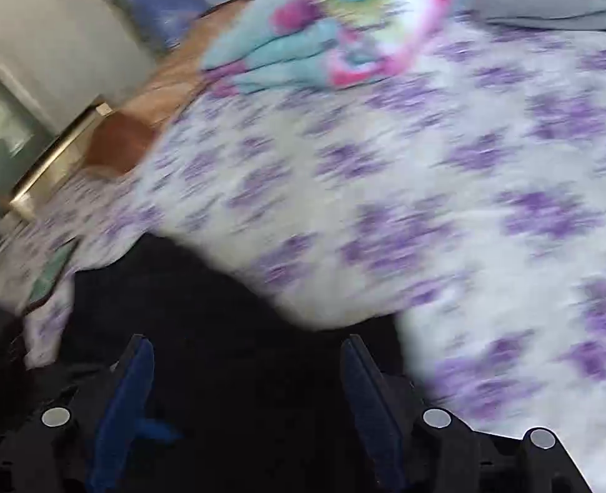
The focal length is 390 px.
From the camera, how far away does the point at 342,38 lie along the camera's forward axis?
327 millimetres

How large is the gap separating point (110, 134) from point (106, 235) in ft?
0.969

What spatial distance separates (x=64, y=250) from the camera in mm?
572

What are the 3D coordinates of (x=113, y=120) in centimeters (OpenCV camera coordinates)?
(-37.7, -25.8, 68.3)

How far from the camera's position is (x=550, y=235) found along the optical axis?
17.5cm

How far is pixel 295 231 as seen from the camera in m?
0.278

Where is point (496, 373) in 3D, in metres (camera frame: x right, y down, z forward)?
(0.089, 0.056, 0.151)

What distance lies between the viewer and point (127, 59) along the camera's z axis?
1.491 m

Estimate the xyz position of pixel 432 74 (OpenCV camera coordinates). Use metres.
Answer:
(0.126, -0.158, 0.321)

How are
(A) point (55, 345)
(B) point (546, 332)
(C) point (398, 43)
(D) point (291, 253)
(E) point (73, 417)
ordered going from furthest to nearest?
(A) point (55, 345), (C) point (398, 43), (D) point (291, 253), (B) point (546, 332), (E) point (73, 417)

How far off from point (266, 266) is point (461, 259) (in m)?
0.134

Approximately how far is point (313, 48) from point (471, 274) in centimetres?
29.0

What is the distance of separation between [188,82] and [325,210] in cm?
54.1

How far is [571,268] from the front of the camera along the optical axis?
157 mm

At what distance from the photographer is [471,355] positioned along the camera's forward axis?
0.164 meters

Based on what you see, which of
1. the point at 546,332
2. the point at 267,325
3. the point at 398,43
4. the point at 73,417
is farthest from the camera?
the point at 398,43

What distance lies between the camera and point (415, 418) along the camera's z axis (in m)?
0.078

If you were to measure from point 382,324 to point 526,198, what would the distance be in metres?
0.112

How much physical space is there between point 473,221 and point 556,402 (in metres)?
0.115

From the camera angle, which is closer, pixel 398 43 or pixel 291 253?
pixel 291 253

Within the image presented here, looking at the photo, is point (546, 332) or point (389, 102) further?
point (389, 102)

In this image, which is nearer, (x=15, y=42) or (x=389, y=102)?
(x=389, y=102)

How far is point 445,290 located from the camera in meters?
0.194
